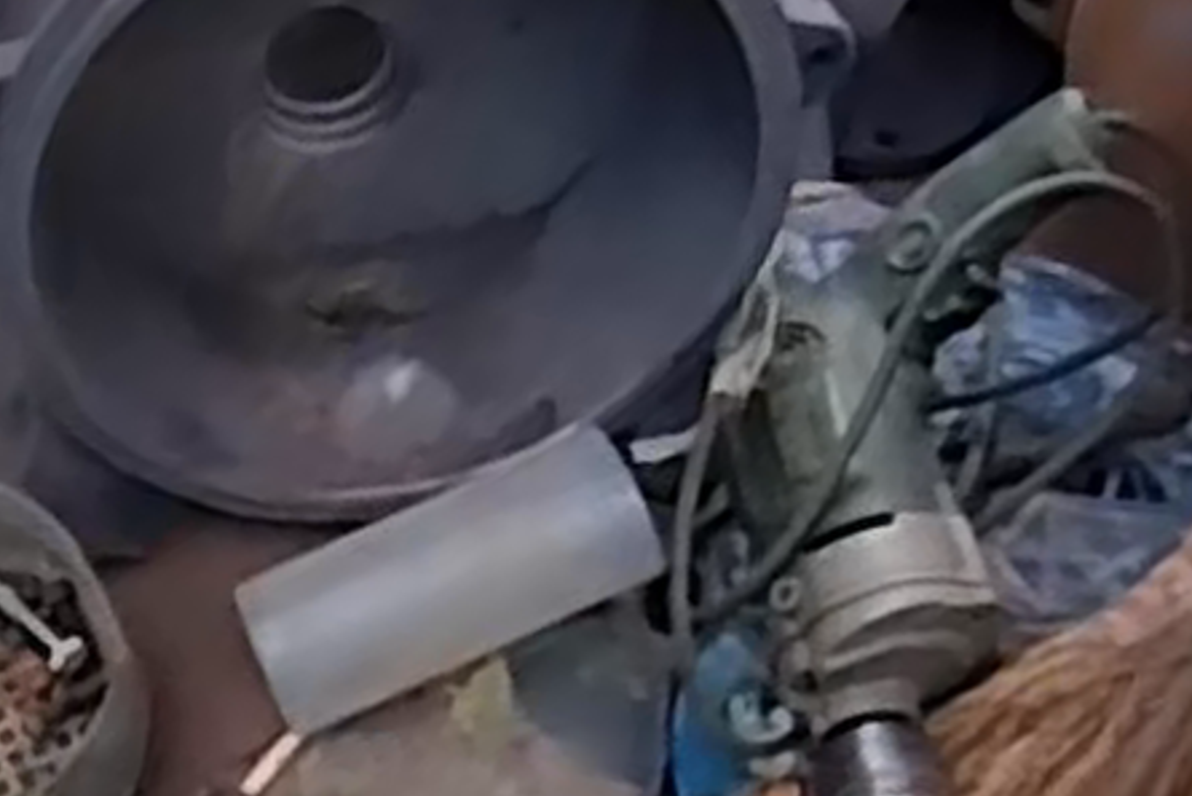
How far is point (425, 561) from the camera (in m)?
0.812
